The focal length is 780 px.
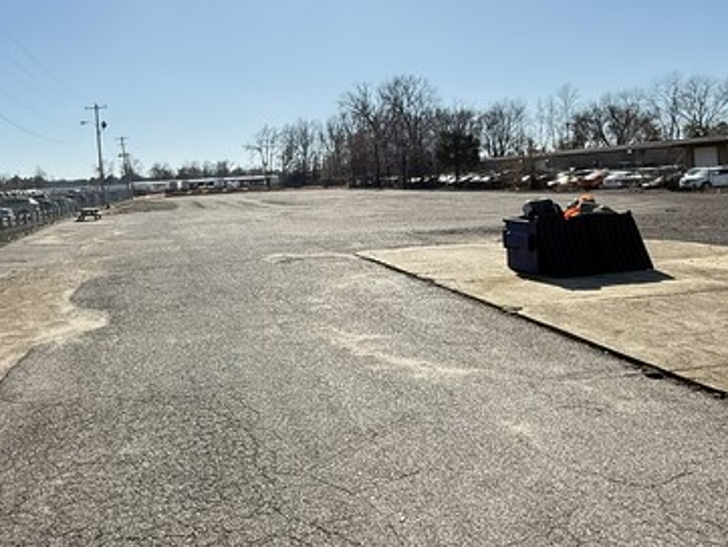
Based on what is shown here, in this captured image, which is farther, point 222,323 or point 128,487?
point 222,323

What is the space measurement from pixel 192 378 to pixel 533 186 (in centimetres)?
6805

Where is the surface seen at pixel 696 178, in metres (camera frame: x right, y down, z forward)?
(22.81, -6.91, 58.11)

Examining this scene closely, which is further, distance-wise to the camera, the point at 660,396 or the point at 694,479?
the point at 660,396

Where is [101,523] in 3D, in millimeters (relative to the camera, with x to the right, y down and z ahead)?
(-1407, 1316, 4203)

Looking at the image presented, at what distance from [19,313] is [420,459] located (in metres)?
8.32

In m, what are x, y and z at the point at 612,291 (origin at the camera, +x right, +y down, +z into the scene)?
(3.39, 0.19, 11.70)

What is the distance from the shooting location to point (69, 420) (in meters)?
6.03

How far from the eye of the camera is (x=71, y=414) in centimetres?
619

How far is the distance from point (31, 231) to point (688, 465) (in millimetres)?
36836

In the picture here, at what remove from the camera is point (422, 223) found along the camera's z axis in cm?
2947

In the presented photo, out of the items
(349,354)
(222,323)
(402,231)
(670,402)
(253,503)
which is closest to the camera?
(253,503)

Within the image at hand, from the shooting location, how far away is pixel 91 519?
4.24 meters

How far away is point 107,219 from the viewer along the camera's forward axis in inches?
1882

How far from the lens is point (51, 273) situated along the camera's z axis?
1698 centimetres

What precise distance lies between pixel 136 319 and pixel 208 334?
1676mm

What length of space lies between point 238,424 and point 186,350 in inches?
109

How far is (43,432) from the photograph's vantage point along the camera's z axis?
5740mm

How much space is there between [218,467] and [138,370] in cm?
290

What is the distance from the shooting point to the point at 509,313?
10326 mm

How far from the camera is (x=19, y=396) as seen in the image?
6.78m

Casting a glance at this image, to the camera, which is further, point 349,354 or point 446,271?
point 446,271

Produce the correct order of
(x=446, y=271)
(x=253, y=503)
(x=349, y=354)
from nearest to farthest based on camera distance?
(x=253, y=503), (x=349, y=354), (x=446, y=271)
